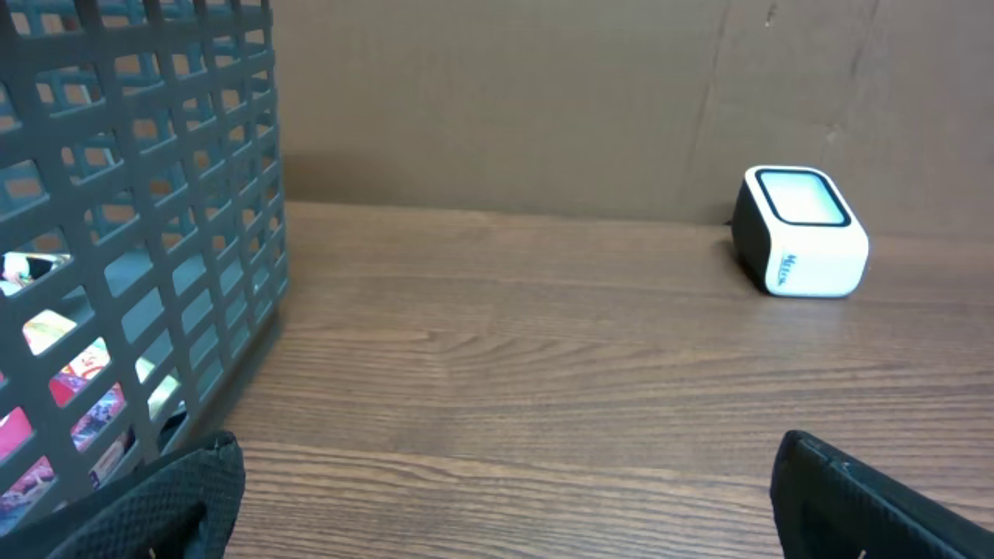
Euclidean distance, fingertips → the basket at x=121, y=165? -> The gap between the jaw tips and the basket at x=121, y=165 is about 17.3cm.
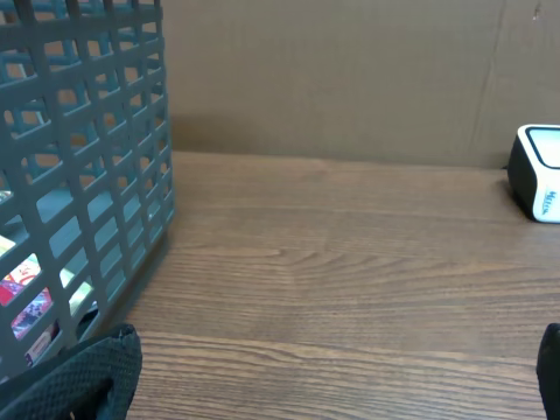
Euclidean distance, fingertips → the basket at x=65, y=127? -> The gap between the jaw tips and the basket at x=65, y=127 is about 18.4cm.
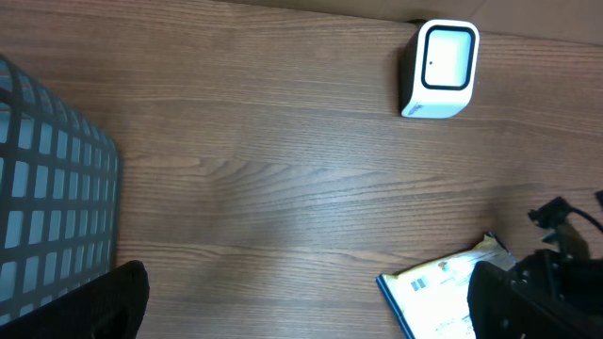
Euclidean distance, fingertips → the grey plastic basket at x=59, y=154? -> The gap between the jaw tips and the grey plastic basket at x=59, y=154 is about 28.0cm.
